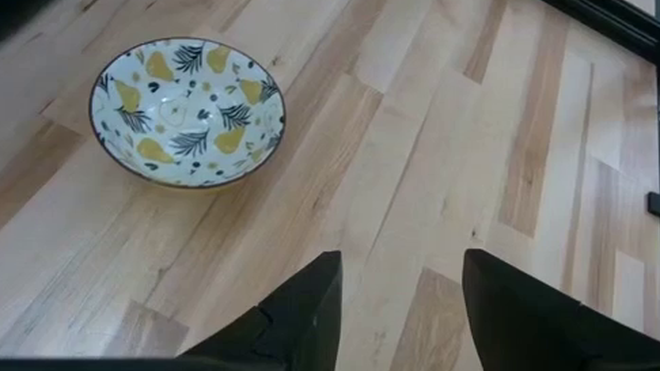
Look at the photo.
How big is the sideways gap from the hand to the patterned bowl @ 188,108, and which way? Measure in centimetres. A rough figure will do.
Compared with the fingertips, the patterned bowl @ 188,108 sits off to the side by 15 centimetres left.
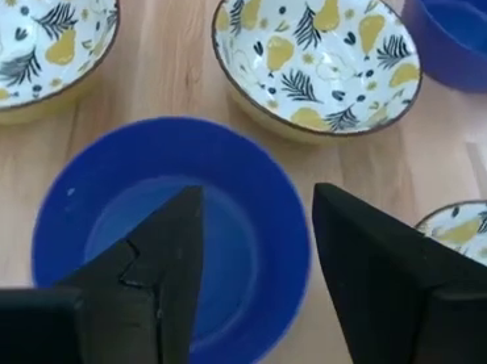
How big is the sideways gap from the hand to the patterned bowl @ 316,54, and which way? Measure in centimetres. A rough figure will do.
Compared with the fingertips, the patterned bowl @ 316,54 sits off to the side by 5 centimetres right.
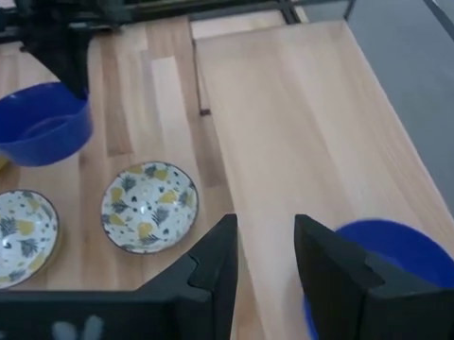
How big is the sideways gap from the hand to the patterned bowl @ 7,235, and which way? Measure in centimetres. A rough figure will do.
Compared with the fingertips, the patterned bowl @ 7,235 sits off to the side by 31 centimetres left.
